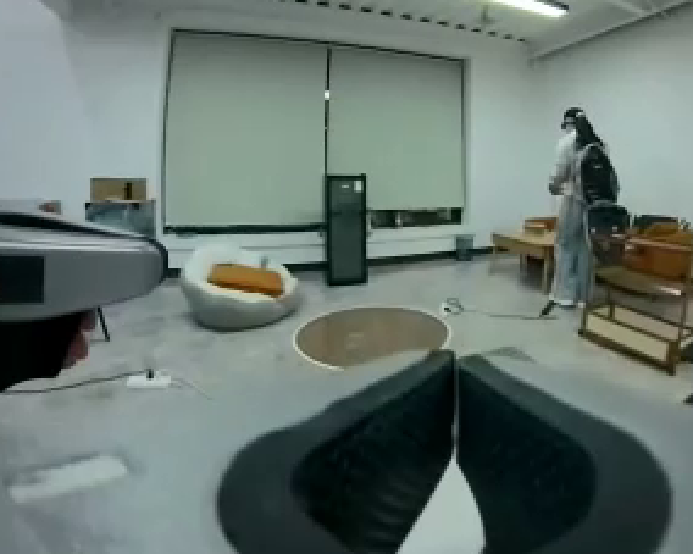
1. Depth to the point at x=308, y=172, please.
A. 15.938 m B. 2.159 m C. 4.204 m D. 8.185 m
C
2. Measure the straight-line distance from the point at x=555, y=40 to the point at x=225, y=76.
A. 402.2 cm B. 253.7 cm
A
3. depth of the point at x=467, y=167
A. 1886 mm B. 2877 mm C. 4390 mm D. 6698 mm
C
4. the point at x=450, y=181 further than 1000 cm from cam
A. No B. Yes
A
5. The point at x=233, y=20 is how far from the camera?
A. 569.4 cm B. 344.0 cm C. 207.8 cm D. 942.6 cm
B
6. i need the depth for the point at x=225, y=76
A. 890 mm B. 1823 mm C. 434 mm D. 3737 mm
D
